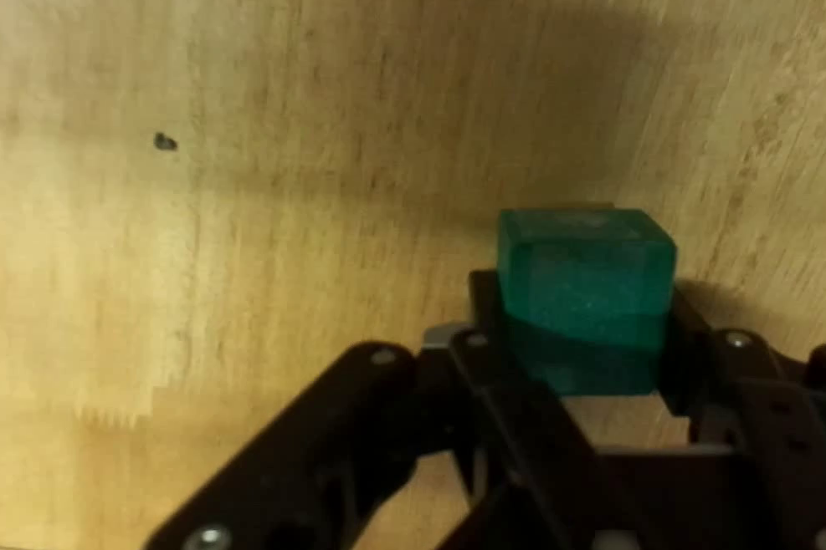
Operator: I'd like to know the width of the green block at (x=586, y=301). (in inches) Leave out the unit.
Robot: 1.5
